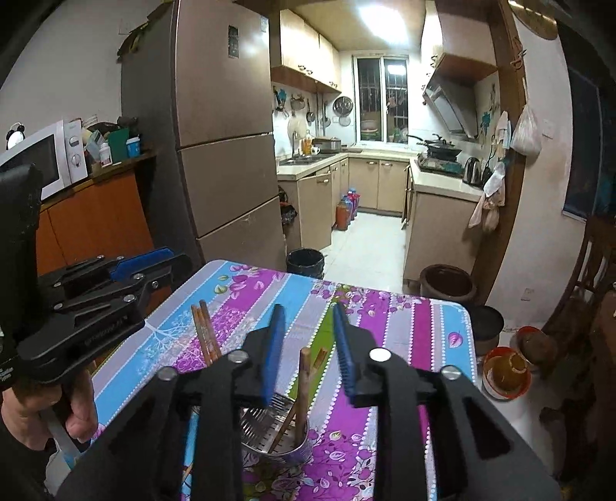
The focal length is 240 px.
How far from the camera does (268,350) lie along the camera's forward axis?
0.289ft

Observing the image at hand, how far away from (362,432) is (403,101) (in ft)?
11.643

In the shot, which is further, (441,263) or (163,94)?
(441,263)

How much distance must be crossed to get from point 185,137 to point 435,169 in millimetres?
1791

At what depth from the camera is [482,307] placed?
1147 mm

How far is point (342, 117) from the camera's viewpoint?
2875 mm

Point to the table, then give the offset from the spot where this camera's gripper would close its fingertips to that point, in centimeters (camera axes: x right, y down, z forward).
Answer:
[404,328], offset (20.3, 12.1, 33.4)

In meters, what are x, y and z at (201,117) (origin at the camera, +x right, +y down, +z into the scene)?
(-0.390, -0.498, 0.687)

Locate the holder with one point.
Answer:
[277,436]

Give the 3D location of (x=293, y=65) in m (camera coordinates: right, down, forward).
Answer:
(-0.124, -1.548, 1.471)

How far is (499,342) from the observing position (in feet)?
3.412

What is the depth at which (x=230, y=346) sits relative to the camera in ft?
1.454

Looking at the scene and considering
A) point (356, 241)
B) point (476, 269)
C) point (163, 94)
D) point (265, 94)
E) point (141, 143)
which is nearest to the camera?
point (163, 94)

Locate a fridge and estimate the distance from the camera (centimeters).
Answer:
(228, 135), 82.7 centimeters

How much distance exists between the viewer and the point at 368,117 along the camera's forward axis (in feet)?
9.439

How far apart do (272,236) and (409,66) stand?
305.0 cm

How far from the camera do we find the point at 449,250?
1406 millimetres

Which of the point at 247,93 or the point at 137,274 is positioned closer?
the point at 137,274

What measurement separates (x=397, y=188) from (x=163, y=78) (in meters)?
2.683

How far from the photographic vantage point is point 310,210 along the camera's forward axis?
1822 mm
